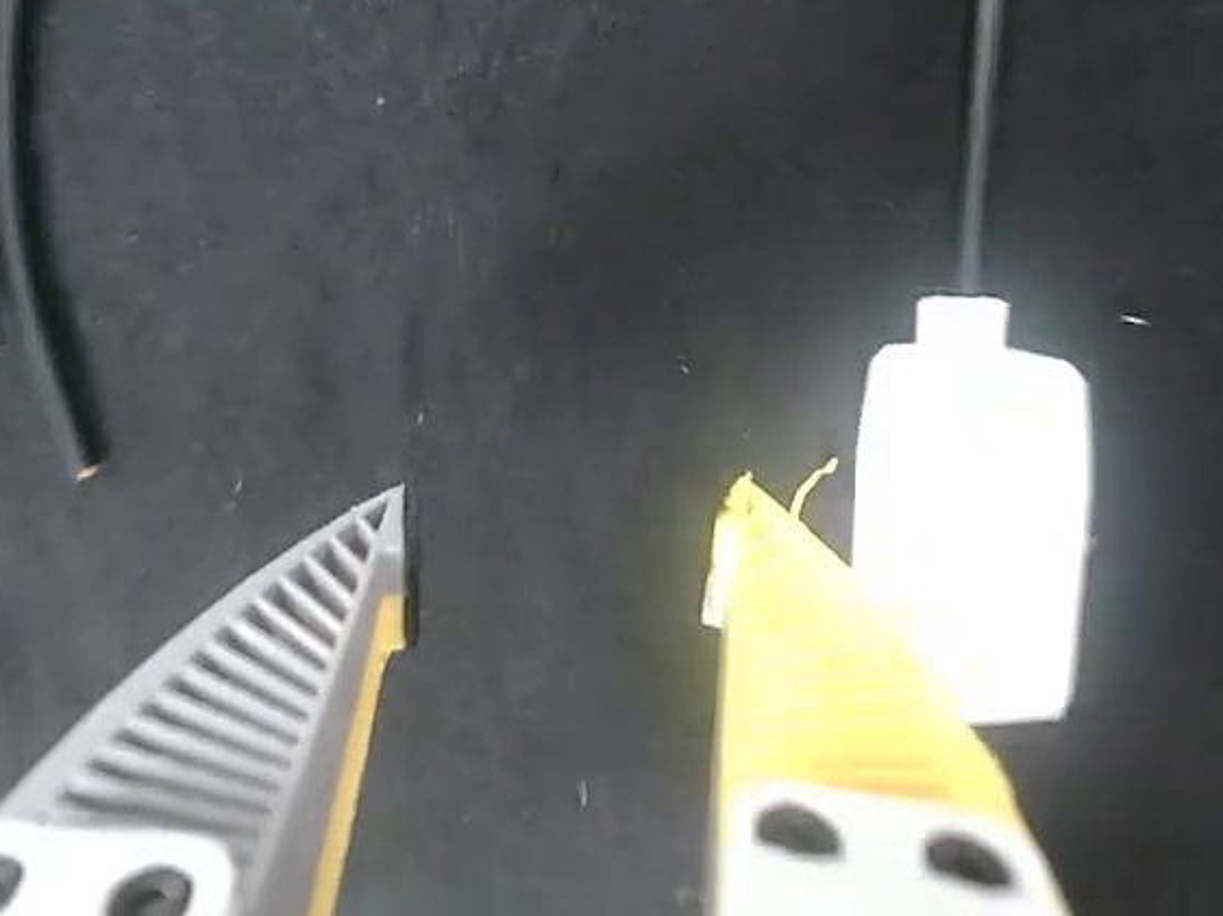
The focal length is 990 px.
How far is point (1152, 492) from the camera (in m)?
0.151
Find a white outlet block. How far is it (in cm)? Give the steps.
Pixel: (976, 525)
Endpoints: (853, 504), (1088, 516)
Size in the image = √((1088 − 853)² + (516 − 504)²) = 235 px
Actual size ≈ 3.5 cm
Distance from the camera = focal length × actual size ÷ size in the image = 990 × 3.5 ÷ 235 = 14.7 cm
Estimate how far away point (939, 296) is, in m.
0.145
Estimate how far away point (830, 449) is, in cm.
15.2
